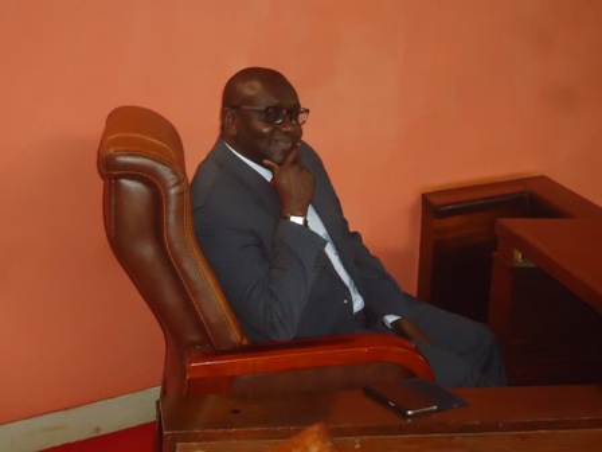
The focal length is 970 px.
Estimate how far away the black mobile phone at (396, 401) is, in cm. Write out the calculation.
Opposite edges: (363, 387), (437, 408)
Actual size across the line of sight ≈ 15.1 cm
Size in the image = √((437 − 363)² + (408 − 387)²) = 77 px
Depth = focal length × actual size ÷ size in the image = 970 × 15.1 ÷ 77 = 190.2 cm
